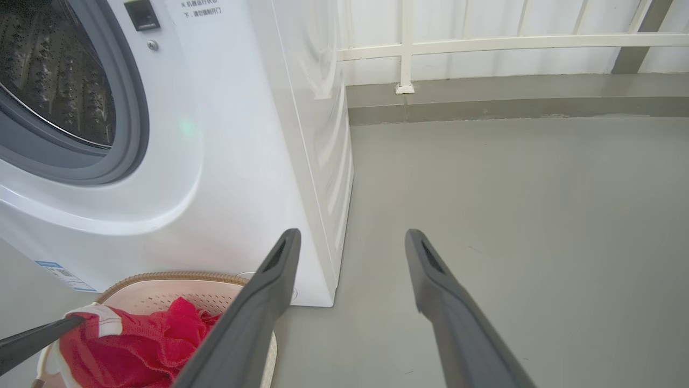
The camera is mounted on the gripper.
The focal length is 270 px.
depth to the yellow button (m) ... yellow button not found
